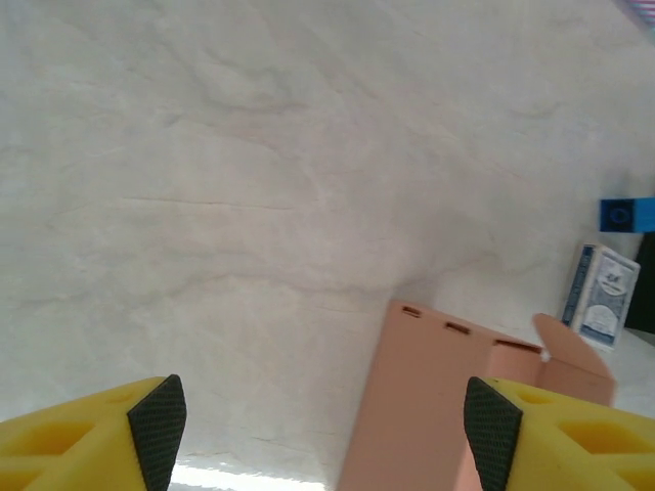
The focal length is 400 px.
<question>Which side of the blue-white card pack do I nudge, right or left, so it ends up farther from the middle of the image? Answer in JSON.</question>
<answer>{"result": "left"}</answer>
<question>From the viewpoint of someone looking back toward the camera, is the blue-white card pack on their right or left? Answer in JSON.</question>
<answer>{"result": "left"}</answer>
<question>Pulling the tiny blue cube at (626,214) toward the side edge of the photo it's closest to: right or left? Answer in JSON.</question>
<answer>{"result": "right"}</answer>
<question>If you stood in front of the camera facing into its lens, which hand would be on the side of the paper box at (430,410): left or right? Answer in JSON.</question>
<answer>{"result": "left"}</answer>
